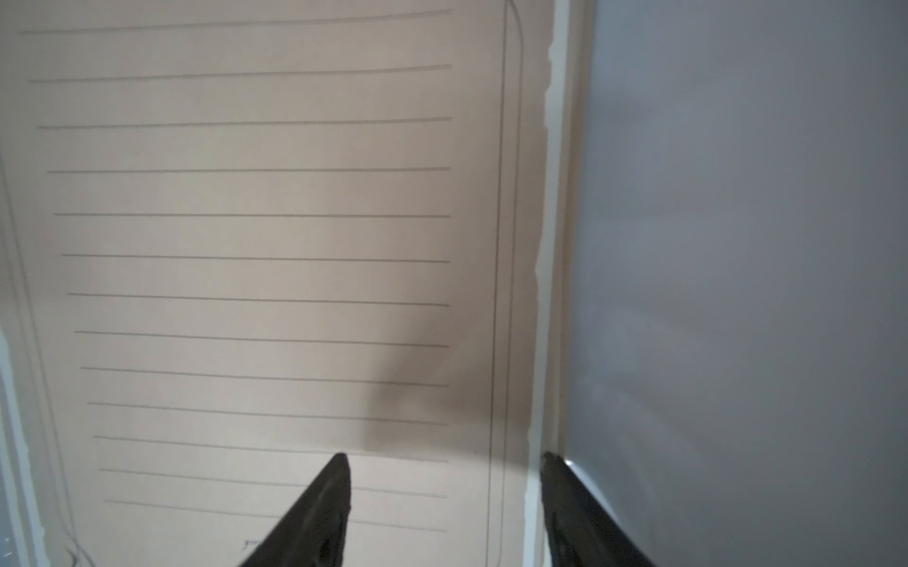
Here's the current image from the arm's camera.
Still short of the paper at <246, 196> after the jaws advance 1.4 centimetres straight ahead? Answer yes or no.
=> Yes.
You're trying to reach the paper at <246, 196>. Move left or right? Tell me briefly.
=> The answer is left.
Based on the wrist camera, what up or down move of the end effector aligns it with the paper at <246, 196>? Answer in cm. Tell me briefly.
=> Around 6.8 centimetres up, I think.
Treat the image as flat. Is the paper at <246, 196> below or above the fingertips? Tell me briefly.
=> The paper at <246, 196> appears above the fingertips in the image.
